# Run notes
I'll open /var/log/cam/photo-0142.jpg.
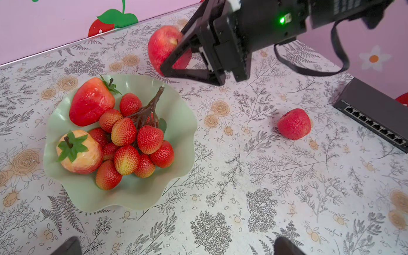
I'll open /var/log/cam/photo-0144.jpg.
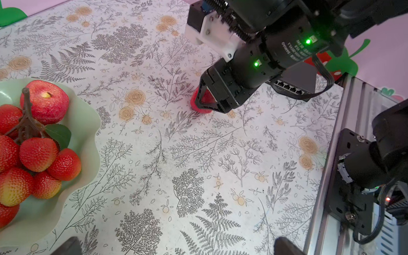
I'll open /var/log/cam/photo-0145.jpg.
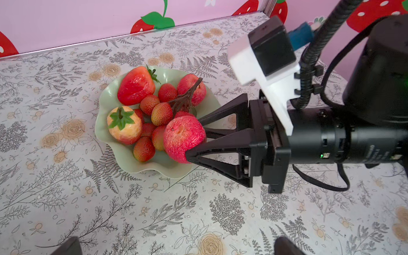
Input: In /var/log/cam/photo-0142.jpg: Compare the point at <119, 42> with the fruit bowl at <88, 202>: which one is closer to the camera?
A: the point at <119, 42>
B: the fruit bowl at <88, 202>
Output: B
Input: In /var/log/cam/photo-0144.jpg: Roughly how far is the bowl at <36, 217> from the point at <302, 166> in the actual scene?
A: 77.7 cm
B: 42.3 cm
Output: B
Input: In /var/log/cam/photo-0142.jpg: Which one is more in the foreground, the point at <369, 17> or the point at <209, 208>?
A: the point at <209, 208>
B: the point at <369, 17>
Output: B
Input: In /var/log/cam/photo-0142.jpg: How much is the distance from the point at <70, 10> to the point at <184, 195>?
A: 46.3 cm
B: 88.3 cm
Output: A
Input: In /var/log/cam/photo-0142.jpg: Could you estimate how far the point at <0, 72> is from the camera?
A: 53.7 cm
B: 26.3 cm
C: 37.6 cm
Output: C
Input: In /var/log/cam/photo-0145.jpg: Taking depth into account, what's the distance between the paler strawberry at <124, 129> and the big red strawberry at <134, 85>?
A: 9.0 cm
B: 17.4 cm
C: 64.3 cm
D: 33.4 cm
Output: A
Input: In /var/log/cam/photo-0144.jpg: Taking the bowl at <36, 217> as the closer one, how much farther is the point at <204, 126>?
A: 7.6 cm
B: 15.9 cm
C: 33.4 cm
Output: B
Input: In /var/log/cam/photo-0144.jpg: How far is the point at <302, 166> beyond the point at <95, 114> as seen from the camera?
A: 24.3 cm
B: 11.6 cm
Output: B
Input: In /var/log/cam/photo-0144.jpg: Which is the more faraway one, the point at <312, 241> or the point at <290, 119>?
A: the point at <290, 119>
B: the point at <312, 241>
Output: A
